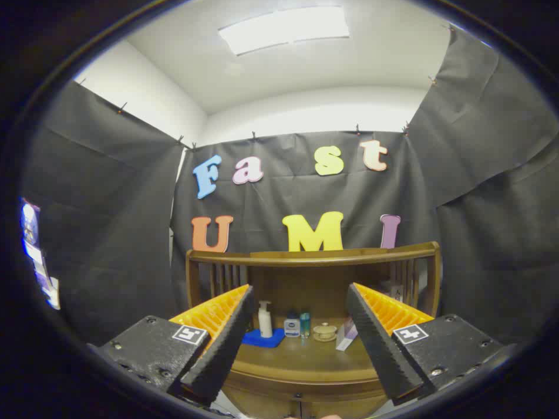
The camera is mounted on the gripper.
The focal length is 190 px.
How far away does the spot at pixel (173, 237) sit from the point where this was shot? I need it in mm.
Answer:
1122 millimetres.
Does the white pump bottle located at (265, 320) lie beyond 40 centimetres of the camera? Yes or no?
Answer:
Yes.
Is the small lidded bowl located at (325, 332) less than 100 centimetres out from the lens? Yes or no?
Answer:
Yes.
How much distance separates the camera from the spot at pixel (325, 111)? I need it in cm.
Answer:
158.5 centimetres.
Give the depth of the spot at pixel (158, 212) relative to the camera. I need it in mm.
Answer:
1053 millimetres.
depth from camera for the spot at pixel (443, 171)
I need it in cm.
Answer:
70.2 centimetres.
